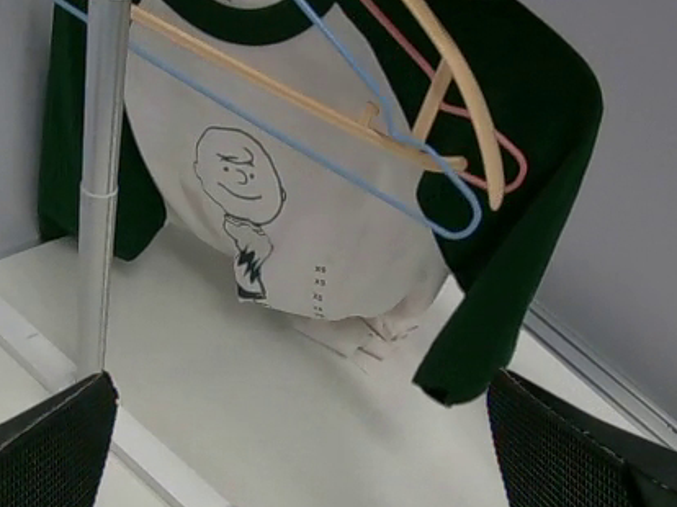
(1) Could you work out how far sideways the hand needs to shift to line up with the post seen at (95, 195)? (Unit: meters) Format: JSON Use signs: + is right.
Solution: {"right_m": -0.136}
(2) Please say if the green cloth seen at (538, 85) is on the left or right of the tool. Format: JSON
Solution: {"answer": "right"}
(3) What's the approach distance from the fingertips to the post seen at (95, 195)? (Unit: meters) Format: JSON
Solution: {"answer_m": 0.244}
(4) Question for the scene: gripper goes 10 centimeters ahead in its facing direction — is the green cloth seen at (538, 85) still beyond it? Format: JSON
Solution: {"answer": true}
